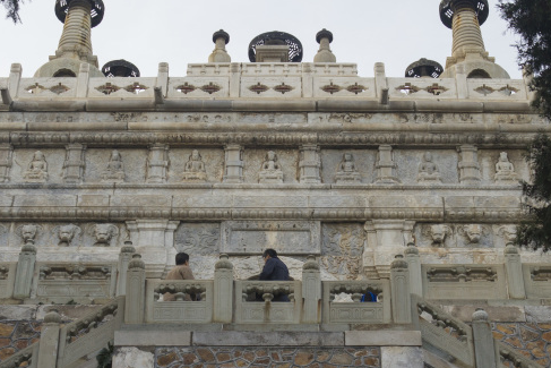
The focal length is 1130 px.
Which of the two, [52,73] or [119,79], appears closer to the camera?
[119,79]

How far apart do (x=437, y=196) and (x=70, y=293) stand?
8942 millimetres

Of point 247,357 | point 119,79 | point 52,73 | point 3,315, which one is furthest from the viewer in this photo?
point 52,73

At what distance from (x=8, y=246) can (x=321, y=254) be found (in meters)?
6.42

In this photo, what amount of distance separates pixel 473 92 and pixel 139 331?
14216 millimetres

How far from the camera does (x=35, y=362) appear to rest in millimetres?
14287

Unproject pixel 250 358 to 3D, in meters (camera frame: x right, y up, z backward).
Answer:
(-0.32, -2.20, -14.13)

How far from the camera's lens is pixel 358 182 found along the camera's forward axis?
80.0 feet

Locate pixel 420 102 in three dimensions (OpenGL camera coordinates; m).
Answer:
(3.28, 1.84, -25.65)

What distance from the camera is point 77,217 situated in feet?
76.8

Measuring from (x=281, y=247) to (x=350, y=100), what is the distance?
4.58 metres

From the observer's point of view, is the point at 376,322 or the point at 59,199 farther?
the point at 59,199

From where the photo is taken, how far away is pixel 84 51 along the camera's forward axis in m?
33.2

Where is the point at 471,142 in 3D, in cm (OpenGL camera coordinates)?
(433, 92, -2499)

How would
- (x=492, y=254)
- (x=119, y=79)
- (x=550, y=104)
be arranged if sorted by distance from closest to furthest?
(x=550, y=104) < (x=492, y=254) < (x=119, y=79)

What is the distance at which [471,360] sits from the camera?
1415 cm

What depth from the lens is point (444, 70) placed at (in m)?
34.6

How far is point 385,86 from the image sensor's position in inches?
1022

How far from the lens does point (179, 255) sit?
15736mm

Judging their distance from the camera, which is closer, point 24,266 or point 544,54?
point 544,54

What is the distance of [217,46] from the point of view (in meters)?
39.2

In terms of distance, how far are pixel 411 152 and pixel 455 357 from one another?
11.3 m

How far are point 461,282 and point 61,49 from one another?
18458 mm
